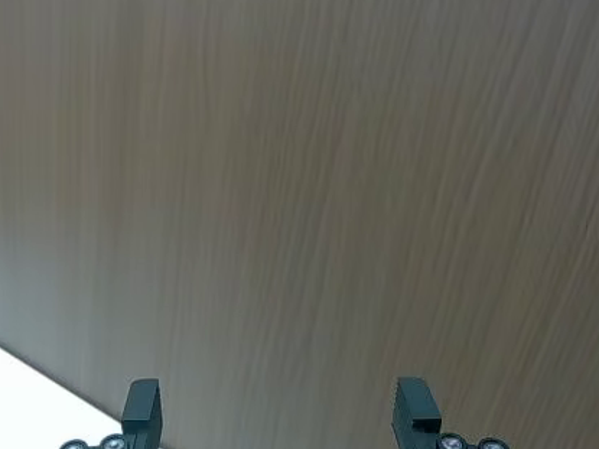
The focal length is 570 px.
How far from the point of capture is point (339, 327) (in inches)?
15.13

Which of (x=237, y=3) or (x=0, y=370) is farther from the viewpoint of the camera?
(x=0, y=370)

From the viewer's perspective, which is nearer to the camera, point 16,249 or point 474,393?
point 474,393

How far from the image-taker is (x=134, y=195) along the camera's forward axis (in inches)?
17.67

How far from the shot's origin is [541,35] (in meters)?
0.300

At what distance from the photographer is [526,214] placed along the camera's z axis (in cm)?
31.8

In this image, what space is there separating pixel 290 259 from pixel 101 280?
7.72 inches

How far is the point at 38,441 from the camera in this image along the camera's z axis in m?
0.467

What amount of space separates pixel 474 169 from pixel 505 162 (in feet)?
0.054

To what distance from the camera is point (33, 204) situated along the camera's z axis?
1.680 ft

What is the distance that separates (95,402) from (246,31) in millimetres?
372

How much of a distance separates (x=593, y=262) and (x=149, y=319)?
32.9 cm

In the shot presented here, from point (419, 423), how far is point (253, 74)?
28.1 centimetres

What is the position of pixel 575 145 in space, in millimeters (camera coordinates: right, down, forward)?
(137, -39, 302)

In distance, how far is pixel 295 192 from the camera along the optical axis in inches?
15.00

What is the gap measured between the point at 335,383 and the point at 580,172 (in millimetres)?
202

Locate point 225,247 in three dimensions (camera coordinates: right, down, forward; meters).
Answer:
(-0.055, 0.017, 0.416)

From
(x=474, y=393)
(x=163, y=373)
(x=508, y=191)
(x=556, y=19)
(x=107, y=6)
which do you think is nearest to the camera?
(x=556, y=19)

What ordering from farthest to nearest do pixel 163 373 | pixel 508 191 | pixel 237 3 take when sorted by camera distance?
1. pixel 163 373
2. pixel 237 3
3. pixel 508 191

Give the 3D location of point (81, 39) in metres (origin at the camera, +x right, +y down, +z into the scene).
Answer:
(-0.172, -0.145, 0.443)

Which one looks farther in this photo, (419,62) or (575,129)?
(419,62)

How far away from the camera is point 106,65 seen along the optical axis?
1.432ft

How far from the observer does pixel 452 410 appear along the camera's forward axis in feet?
1.174
